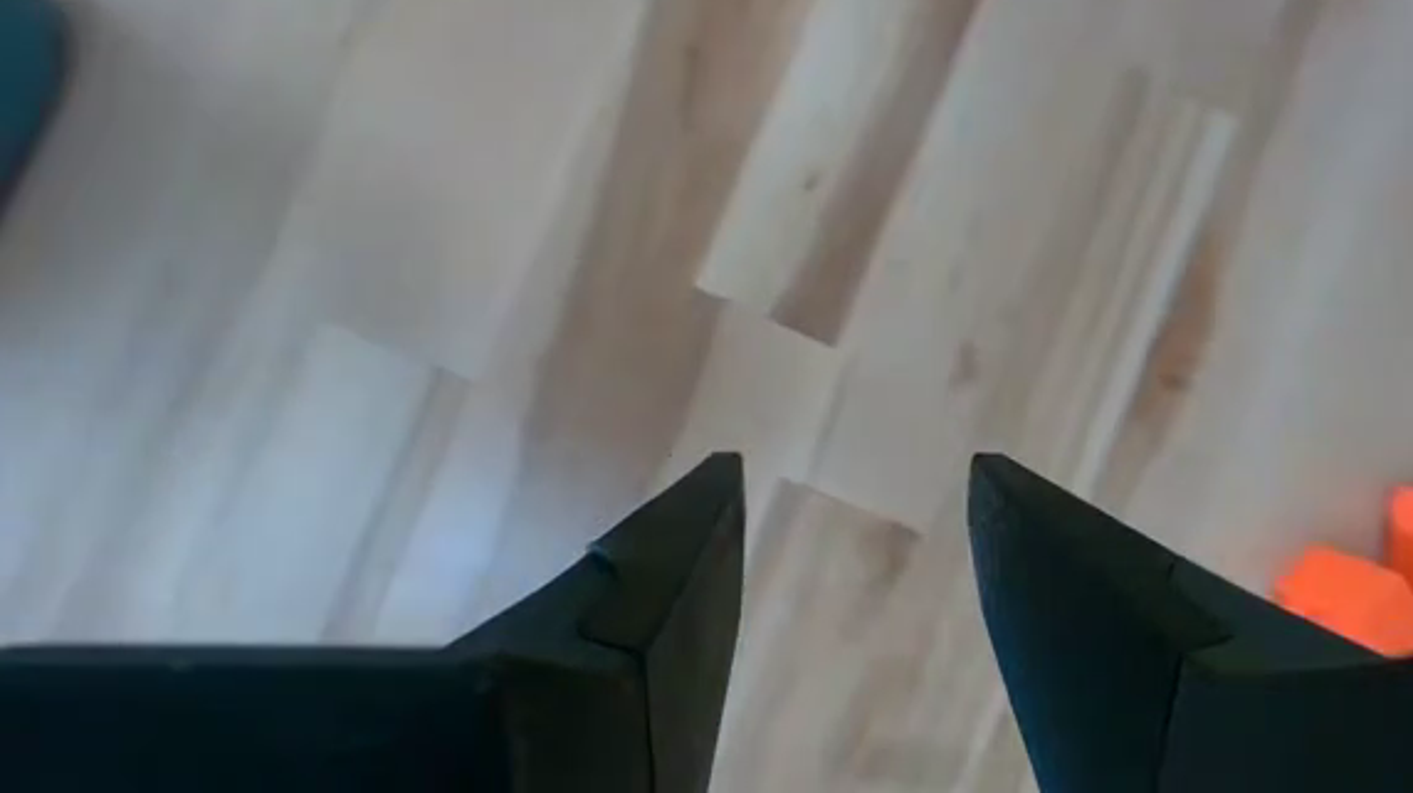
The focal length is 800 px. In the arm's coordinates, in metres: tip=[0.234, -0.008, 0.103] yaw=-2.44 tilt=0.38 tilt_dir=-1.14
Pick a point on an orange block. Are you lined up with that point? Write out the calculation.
Orange block: pixel (1342, 591)
Where the gripper would land: (790, 431)
Gap right in the picture ≈ 0.154 m
Gap up in the picture ≈ -0.047 m
Picture right, in the arm's axes = (cos(yaw), sin(yaw)) = (cos(-2.44), sin(-2.44)) = (-0.764, -0.645)
Picture up, in the arm's axes = (-sin(yaw), cos(yaw)) = (0.645, -0.764)
Move = gap right × picture right + gap up × picture up = 0.154 × (-0.764, -0.645) + (-0.047) × (0.645, -0.764) = (-0.148, -0.063) m
Goal = tip + move = (0.234, -0.008) + (-0.148, -0.063) = (0.086, -0.071) m
Length of the move = √((-0.148)² + (-0.063)²) = 0.161 m
Lined up (within 0.02 m)? 0.161 ≥ 0.02, so no
